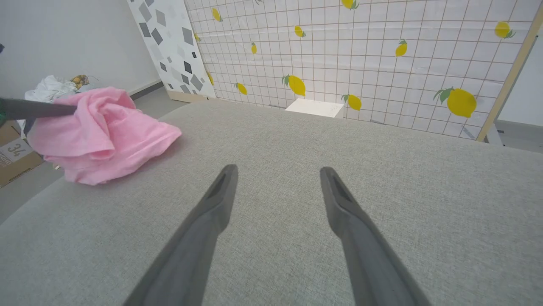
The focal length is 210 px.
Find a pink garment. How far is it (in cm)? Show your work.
Position in the image: (100, 141)
Edges: (63, 98), (137, 168)
Apparent span = sqrt((137 - 63)^2 + (168 - 98)^2) = 102 px
Real span ≈ 12.9 cm
Depth = focal length * real span / apparent span = 210 * 12.9 / 102 = 26.6 cm
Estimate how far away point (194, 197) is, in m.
0.250
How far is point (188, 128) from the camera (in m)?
0.400
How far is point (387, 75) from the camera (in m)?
0.659
